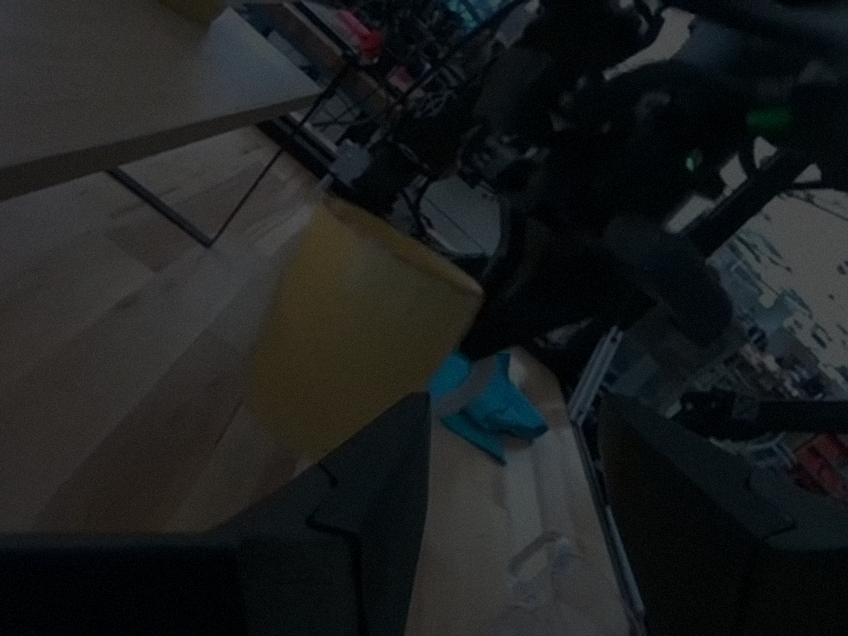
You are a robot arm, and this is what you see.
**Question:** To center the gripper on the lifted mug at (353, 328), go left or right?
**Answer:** left

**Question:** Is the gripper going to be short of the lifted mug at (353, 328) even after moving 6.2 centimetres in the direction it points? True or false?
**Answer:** true

